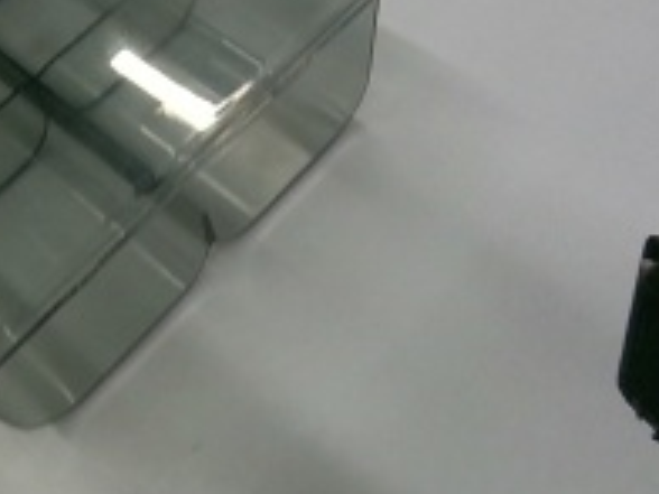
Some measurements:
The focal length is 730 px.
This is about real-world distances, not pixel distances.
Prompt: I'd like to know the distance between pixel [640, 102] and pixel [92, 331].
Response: Roughly 152 millimeters.

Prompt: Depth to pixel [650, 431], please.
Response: Roughly 168 millimeters.

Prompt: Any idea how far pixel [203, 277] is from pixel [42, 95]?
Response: Roughly 63 millimeters.

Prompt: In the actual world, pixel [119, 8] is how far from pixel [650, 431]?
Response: Roughly 160 millimeters.

